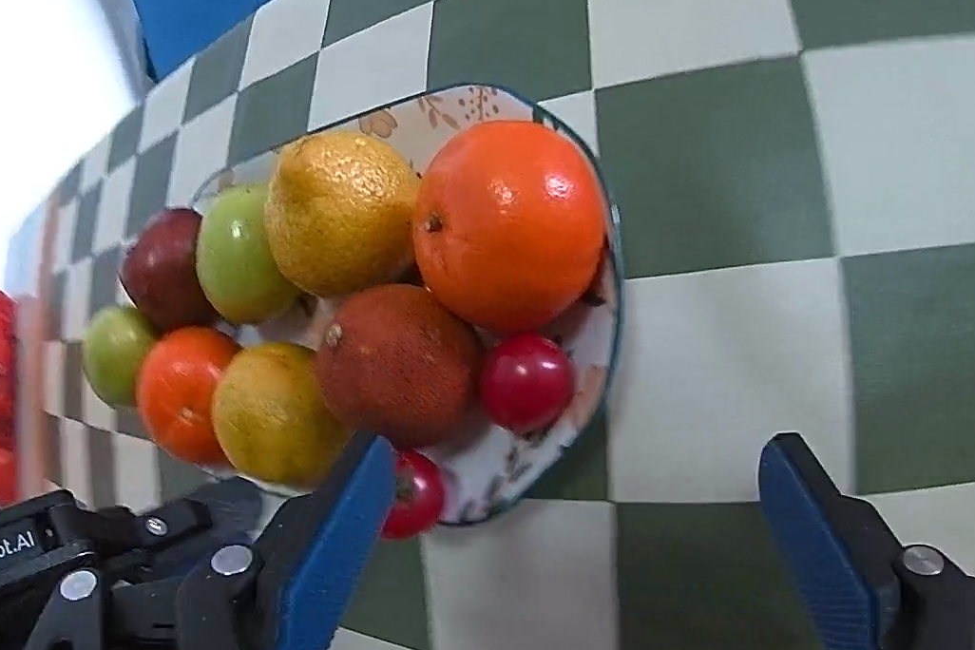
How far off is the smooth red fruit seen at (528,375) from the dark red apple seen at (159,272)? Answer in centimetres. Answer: 19 centimetres
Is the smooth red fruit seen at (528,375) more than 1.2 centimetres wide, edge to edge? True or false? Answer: true
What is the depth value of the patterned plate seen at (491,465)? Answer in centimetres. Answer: 19 centimetres
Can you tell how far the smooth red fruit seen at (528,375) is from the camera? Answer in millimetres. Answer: 165 millimetres
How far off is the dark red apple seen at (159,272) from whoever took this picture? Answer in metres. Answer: 0.22 metres
